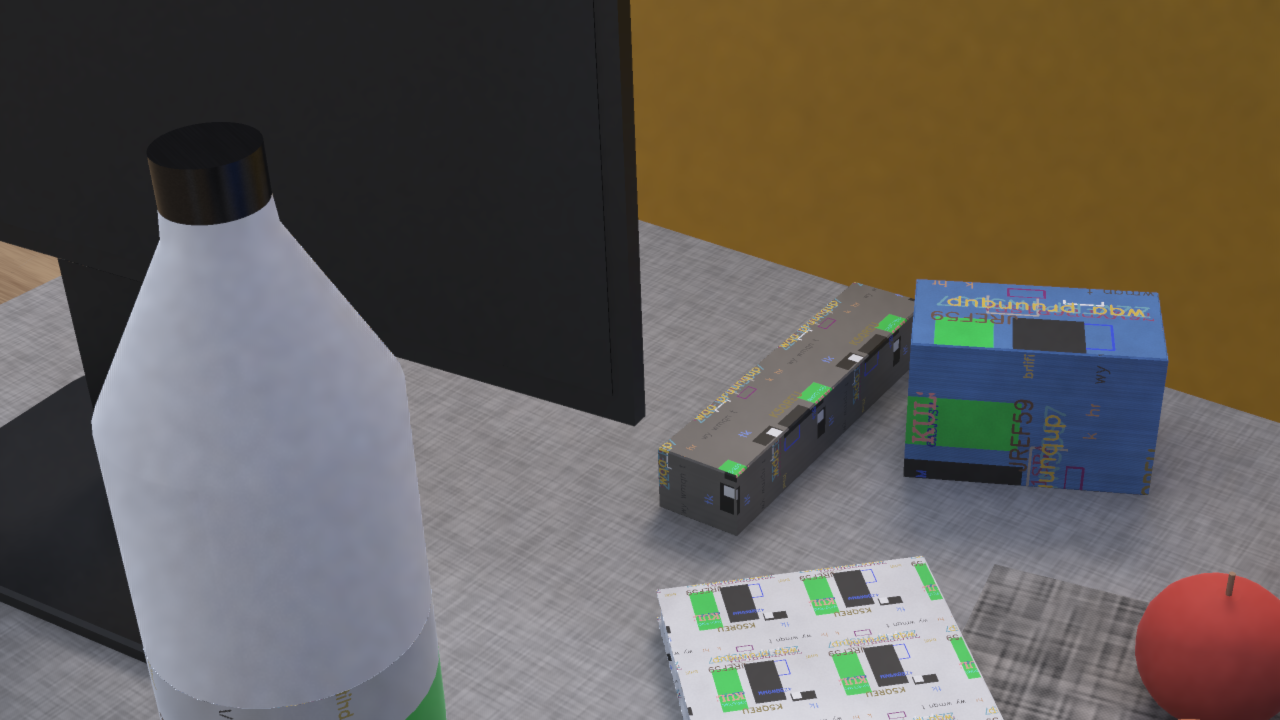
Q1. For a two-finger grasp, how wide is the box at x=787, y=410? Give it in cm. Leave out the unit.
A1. 5.4

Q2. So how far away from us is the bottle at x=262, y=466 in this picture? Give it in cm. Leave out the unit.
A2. 45.5

